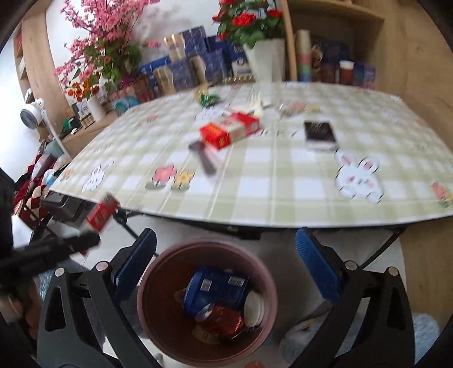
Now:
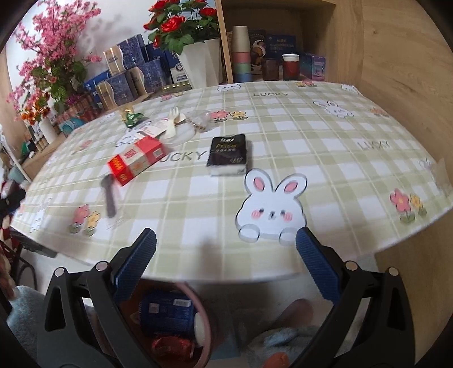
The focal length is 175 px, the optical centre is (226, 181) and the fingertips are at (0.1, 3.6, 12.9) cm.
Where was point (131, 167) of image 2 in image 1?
[230, 134]
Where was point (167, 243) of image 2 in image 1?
[282, 197]
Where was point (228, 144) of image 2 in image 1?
[319, 128]
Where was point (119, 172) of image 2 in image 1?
[219, 137]
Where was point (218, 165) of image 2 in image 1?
[317, 141]
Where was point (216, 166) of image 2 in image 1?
[314, 142]
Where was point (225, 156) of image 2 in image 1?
[320, 135]
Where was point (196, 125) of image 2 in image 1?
[283, 110]
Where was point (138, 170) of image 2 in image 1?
[235, 138]
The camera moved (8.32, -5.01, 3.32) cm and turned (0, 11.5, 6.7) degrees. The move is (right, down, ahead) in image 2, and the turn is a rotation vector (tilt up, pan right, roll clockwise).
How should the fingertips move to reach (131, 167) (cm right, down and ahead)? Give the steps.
Match in image 1: (230, 134)
Lens distortion: too large to triangulate
Depth ≈ 22.7 cm
Right of the camera ≈ -13.9 cm
Down from the camera ≈ -2.0 cm
From the fingertips = (right, down, depth) - fingertips = (-13.9, -2.0, 22.7) - (0.1, 3.6, 12.9) = (-14.0, -5.6, 9.8) cm
Between the fingers? no
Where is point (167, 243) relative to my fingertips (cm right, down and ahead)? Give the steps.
Match in image 1: (282, 197)
Lens distortion: too large to triangulate
Depth ≈ 16.0 cm
Right of the camera ≈ -5.9 cm
Down from the camera ≈ 6.2 cm
From the fingertips = (right, down, depth) - fingertips = (-5.9, 6.2, 16.0) - (0.1, 3.6, 12.9) = (-6.0, 2.6, 3.1) cm
Between the fingers? no
